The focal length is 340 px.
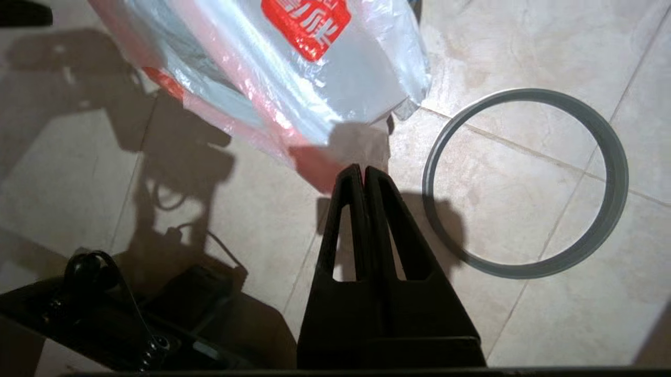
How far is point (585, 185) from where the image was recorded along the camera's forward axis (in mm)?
450

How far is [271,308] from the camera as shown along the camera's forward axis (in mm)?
530

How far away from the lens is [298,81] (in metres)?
0.158

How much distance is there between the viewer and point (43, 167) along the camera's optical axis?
56.1cm

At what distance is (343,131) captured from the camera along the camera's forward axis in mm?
170

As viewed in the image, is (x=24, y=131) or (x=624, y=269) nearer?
(x=624, y=269)

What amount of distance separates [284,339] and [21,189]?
51.2cm

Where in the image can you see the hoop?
[525, 183]

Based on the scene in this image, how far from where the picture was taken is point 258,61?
0.154 m

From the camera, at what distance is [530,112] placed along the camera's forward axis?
0.450 meters

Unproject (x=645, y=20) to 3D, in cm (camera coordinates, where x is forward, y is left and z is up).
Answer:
(42.0, -38.7, 21.1)

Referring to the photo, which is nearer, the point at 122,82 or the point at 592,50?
the point at 592,50

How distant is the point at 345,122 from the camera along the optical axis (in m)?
0.170

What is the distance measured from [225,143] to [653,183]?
59.2 centimetres

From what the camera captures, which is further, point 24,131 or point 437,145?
point 24,131

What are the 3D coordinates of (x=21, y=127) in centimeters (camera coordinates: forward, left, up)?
(55.9, 52.2, 10.3)

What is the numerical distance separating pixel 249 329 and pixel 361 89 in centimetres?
48.4

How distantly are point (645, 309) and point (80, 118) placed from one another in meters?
0.882
